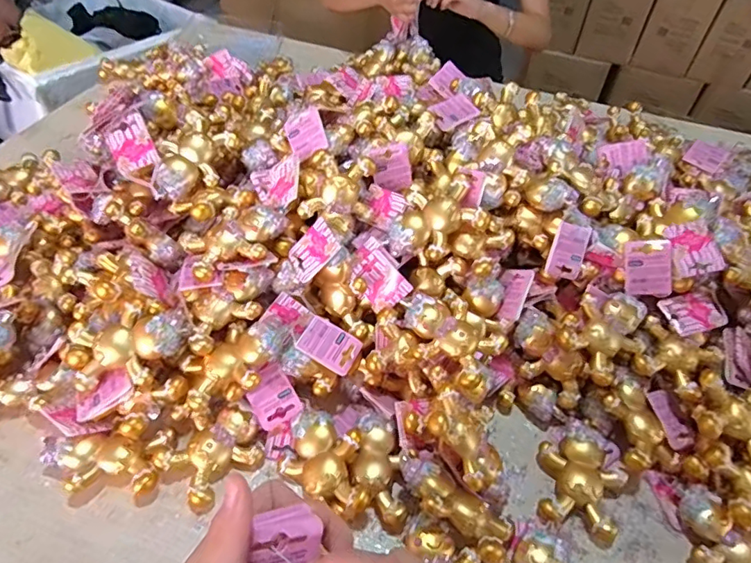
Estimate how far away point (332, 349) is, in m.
0.536
